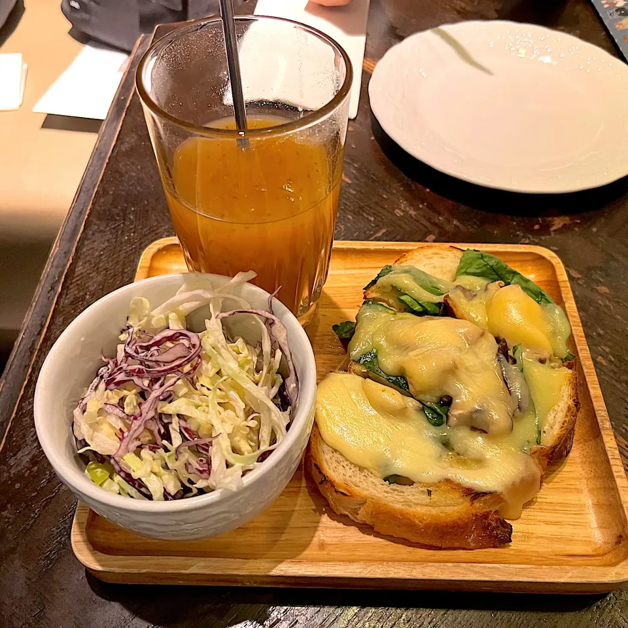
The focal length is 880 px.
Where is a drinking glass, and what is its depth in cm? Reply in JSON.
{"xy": [254, 165], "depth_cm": 36.6}
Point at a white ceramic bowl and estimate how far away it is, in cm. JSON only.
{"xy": [84, 368], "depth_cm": 34.2}
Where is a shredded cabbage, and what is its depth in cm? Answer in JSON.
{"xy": [183, 400], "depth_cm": 32.7}
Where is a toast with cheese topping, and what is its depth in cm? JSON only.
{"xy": [445, 402], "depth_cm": 36.1}
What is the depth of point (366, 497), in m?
0.347
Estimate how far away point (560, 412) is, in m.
0.376
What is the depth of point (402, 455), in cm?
35.0
